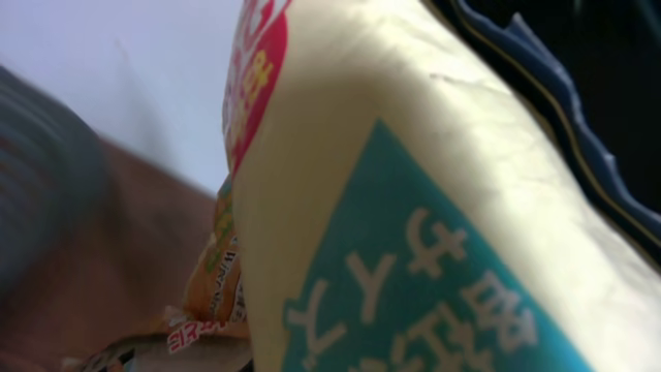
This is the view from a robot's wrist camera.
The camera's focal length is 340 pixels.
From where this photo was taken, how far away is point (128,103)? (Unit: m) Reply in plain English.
The distance between the lens and point (128,103) is 0.526m.
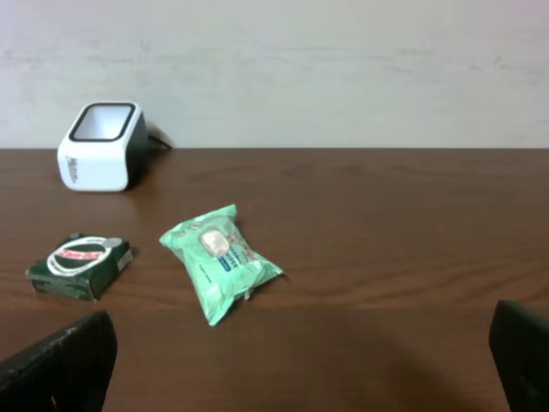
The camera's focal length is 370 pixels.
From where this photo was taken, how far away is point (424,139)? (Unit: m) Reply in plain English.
The distance between the lens and point (424,139) is 0.595m.
